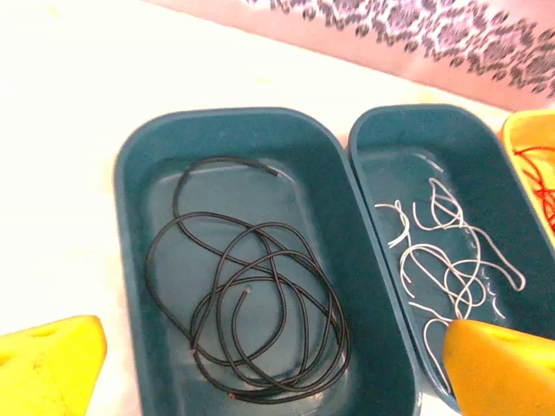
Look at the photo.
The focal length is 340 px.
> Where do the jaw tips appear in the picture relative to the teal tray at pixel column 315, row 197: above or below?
Below.
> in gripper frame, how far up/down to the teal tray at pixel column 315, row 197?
Down by 4.7 centimetres.
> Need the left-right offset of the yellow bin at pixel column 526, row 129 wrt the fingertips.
Right by 27.7 centimetres.
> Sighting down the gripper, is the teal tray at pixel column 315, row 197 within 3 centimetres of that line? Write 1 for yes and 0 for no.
0
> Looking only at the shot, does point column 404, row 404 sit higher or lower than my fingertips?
Lower.
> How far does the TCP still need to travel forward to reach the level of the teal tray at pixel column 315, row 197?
Approx. 20.3 centimetres.
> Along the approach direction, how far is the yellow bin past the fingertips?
Approx. 30.5 centimetres.
